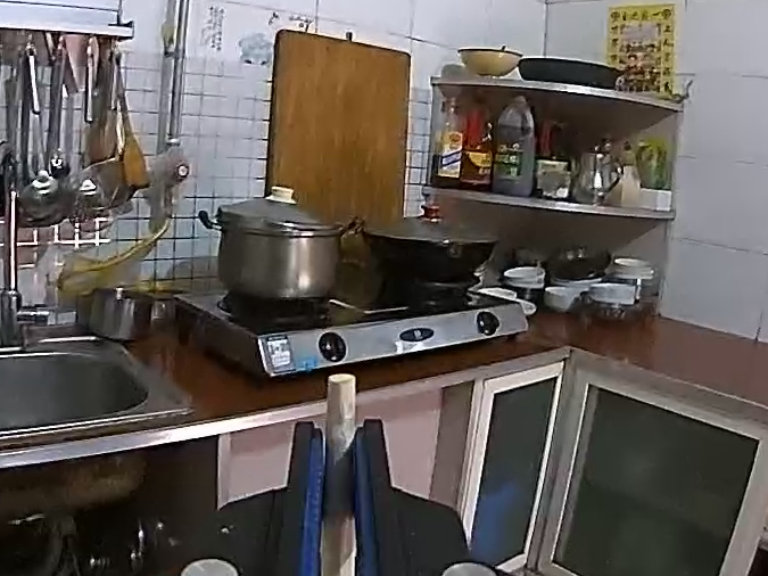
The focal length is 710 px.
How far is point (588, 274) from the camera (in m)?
2.023
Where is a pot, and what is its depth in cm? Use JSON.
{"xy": [275, 252], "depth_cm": 129.0}
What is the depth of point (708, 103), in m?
1.806
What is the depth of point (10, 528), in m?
1.258
